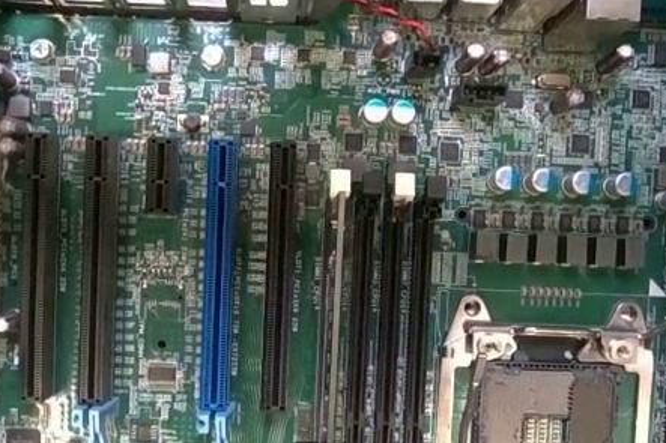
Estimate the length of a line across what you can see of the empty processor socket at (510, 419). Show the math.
Actual size ~ 7.7 cm
Opposite edges: (435, 416), (648, 425)
Size in pixels = sqrt((648 - 435)**2 + (425 - 416)**2) = 213 px
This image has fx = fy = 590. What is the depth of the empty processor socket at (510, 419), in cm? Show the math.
Distance from the camera = focal length * actual size / size in pixels = 590 * 7.7 / 213 = 21.3 cm
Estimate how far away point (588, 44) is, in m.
0.197
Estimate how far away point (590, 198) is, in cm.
20.5
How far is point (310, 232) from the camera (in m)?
0.205
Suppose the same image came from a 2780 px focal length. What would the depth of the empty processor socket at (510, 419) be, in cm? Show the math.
Distance from the camera = focal length * actual size / size in pixels = 2780 * 7.7 / 213 = 100.5 cm
